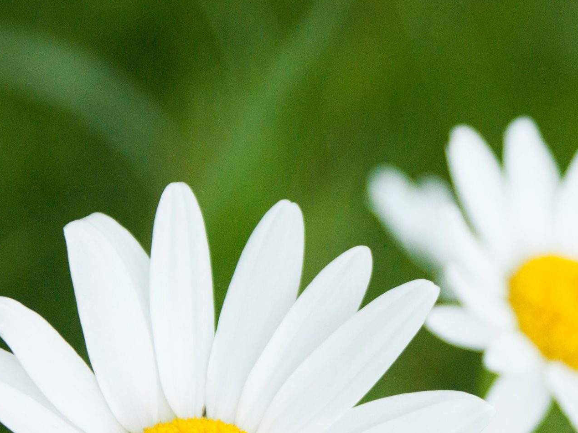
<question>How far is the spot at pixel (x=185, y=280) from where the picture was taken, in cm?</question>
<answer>It's 12.4 centimeters away.</answer>
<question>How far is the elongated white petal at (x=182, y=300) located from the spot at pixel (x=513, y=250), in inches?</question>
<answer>Straight line: 1.9 inches.</answer>
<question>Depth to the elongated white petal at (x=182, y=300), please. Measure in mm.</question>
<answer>It's about 124 millimeters away.</answer>
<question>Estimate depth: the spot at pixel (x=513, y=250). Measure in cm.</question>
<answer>I'd estimate 16.1 centimeters.</answer>
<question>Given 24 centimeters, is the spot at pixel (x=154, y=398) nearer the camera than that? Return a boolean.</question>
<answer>True</answer>
